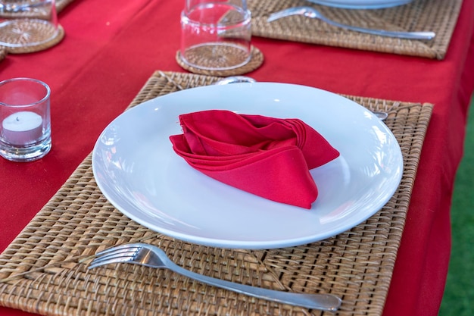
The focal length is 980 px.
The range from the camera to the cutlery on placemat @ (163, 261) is 78 cm.
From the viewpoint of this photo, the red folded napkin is 84 cm away.
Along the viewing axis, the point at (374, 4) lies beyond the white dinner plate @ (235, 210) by 43 cm.
